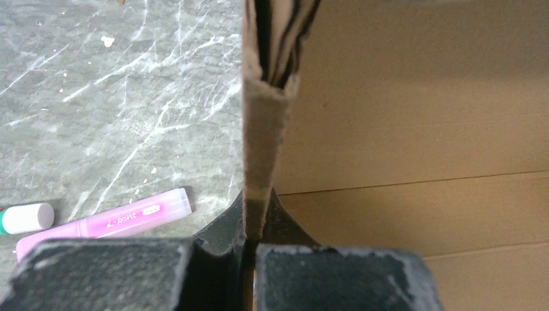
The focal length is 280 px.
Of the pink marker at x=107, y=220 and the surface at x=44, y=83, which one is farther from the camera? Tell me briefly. Looks like the surface at x=44, y=83.
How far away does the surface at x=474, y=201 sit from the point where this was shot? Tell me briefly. 24 centimetres, roughly.
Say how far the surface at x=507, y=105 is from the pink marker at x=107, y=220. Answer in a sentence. They're about 28 centimetres apart.
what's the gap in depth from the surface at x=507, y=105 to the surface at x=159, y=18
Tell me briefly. Around 11 centimetres deeper.
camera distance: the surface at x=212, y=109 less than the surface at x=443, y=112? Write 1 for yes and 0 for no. 0
